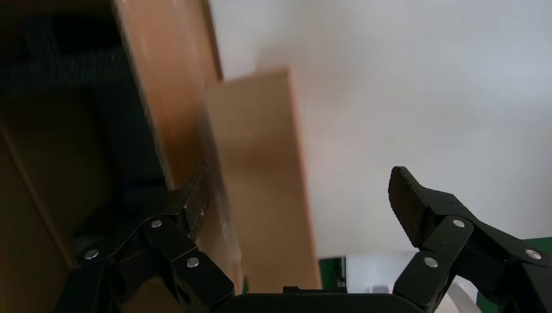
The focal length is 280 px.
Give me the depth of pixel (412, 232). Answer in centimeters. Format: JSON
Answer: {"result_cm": 12.9}
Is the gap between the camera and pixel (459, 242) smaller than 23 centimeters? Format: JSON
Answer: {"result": true}
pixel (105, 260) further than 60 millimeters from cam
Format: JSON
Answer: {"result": true}
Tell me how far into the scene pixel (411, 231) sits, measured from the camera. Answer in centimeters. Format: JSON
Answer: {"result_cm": 12.9}
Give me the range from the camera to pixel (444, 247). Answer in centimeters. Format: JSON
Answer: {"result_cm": 9.0}
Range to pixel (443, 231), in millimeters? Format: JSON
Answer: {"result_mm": 98}
